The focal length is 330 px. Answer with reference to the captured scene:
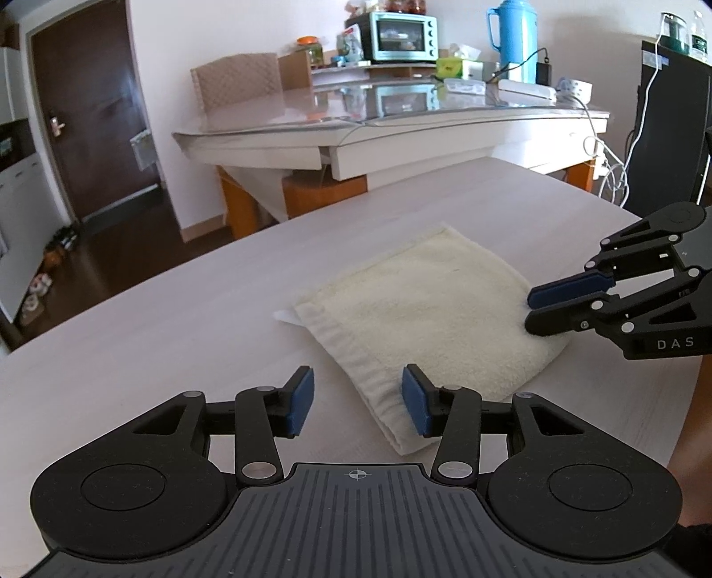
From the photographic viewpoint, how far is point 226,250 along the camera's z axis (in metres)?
0.316

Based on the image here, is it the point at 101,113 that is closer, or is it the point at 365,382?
the point at 365,382

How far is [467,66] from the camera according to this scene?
81.2cm

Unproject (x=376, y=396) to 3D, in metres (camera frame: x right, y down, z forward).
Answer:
(0.010, 0.053, 0.165)

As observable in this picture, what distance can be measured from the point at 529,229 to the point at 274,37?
1736 millimetres

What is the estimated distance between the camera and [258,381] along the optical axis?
0.616ft

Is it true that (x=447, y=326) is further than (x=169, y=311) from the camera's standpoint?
No

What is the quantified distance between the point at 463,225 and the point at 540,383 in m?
0.187

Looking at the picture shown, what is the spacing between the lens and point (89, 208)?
2.323m

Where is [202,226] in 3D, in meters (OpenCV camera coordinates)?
(-0.881, -0.387, 1.734)

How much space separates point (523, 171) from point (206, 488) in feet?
1.702

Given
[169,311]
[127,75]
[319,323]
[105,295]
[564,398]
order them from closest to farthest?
[564,398] < [319,323] < [169,311] < [105,295] < [127,75]

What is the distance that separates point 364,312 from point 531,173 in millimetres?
378

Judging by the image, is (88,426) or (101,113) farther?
(101,113)

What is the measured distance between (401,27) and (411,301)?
183.0cm

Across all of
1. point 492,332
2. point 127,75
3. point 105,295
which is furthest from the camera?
point 127,75

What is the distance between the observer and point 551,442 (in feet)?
0.201

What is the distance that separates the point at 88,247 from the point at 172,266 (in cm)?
118.8

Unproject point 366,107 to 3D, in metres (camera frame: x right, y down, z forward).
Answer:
(0.013, -0.259, 0.412)

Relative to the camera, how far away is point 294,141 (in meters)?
0.334

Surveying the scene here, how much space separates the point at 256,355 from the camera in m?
0.204

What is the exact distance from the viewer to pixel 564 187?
377 mm

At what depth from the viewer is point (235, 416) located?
87 mm
